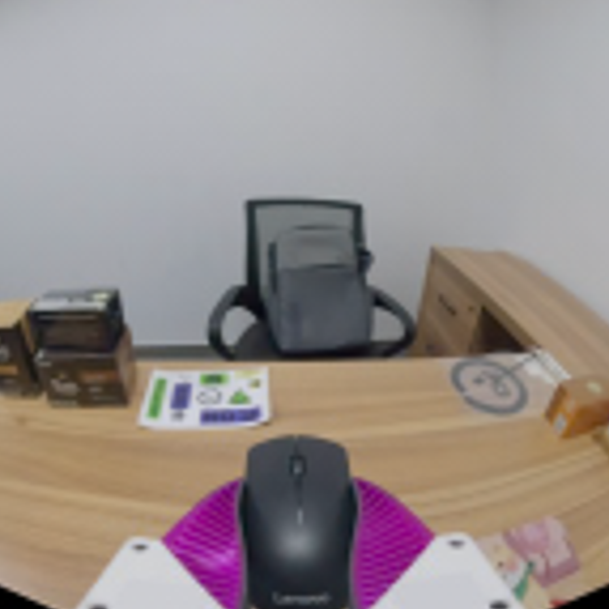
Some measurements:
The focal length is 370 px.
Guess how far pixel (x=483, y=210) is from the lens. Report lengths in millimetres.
Roughly 1707 mm from the viewpoint.
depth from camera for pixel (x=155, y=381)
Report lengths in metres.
I'd say 0.575 m.
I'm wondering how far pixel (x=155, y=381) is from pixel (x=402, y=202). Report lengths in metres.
Roughly 1.425 m in a straight line.
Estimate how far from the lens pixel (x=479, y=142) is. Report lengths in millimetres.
1555 mm or so.
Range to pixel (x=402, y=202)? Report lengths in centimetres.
Somewhere near 165.8 cm.
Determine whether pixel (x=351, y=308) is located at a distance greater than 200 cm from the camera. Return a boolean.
false
